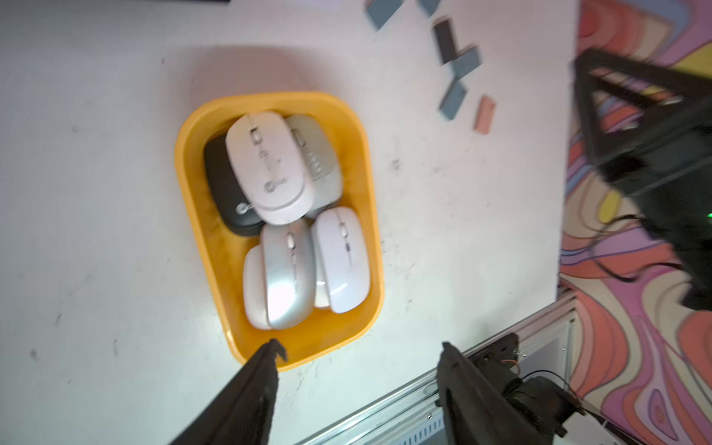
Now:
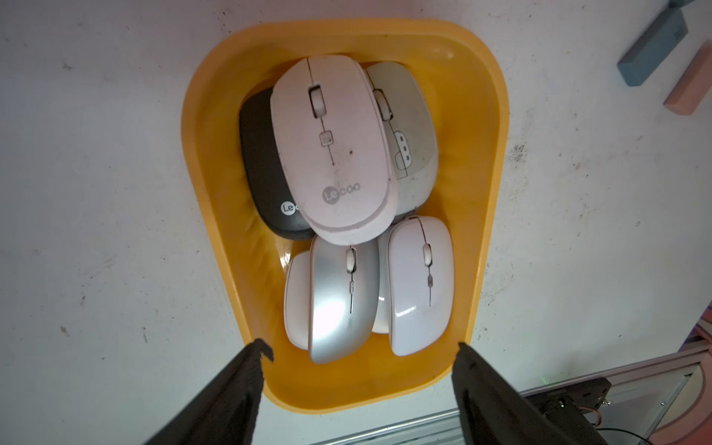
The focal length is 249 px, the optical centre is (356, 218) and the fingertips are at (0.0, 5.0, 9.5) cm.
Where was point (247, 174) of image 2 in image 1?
[211, 189]
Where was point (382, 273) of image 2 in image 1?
[316, 252]
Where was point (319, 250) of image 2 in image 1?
[266, 237]
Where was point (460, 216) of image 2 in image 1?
[361, 204]
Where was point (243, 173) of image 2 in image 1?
[208, 188]
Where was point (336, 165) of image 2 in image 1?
[270, 169]
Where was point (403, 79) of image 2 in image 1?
[310, 123]
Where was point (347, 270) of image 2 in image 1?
[289, 248]
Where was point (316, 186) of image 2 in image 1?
[259, 183]
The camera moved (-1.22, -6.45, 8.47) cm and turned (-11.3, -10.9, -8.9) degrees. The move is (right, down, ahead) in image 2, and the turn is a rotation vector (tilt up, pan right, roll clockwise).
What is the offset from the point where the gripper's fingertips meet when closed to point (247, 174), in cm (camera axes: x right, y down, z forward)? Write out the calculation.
Same point in image 1: (211, 189)
Lens distortion: small
With the camera's turn undone = (211, 189) rotated by (11.3, 10.9, 8.9) degrees = (273, 124)
Parallax in y = 124 − 174 = -50 px
Pixels from centre = 124 − 218 = -94 px
Depth = (focal length × move down − pixels from centre × move ahead) / parallax = (249 × (-6.45) − (-94) × 8.47) / (-50) = (-1606.05 − (-796.18)) / (-50) = -809.87 / (-50) = 16.2 cm
Right of the camera ≈ -7.1 cm
Down from the camera ≈ -2.7 cm
From the fingertips = (right, down, depth) − fingertips = (-7.1, -2.7, 16.2) − (0.0, 5.0, 9.5) = (-7.1, -7.7, 6.7) cm
If I closed now, would that point be between the fingertips? no
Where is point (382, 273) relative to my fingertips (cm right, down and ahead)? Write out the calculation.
Same point in image 1: (316, 252)
Lens distortion: small
With the camera's turn undone = (316, 252) rotated by (11.3, 10.9, 8.9) degrees = (363, 200)
Parallax in y = 200 − 273 = -73 px
Pixels from centre = 200 − 218 = -18 px
Depth = (focal length × move down − pixels from centre × move ahead) / parallax = (249 × (-6.45) − (-18) × 8.47) / (-73) = (-1606.05 − (-152.46)) / (-73) = -1453.59 / (-73) = 19.9 cm
Right of the camera ≈ 2.1 cm
Down from the camera ≈ 4.1 cm
From the fingertips = (right, down, depth) − fingertips = (2.1, 4.1, 19.9) − (0.0, 5.0, 9.5) = (2.1, -0.9, 10.4) cm
If I closed now, would that point be between the fingertips? no
